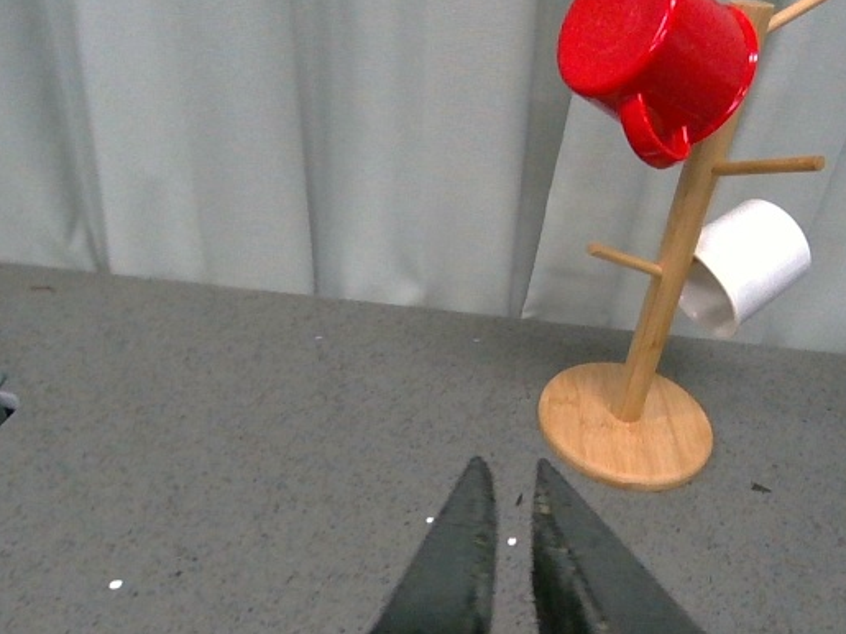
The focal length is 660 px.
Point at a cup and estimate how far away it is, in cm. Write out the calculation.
Pixel: (751, 252)
Edge pixels: (683, 311), (790, 219)
Span in pixels = √((790 − 683)² + (311 − 219)²) = 141 px
Physical span ≈ 9.1 cm
Distance from the camera = focal length × physical span / span in pixels = 660 × 9.1 / 141 = 42.6 cm
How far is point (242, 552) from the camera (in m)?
0.389
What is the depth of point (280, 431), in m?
0.474
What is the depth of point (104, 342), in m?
0.543
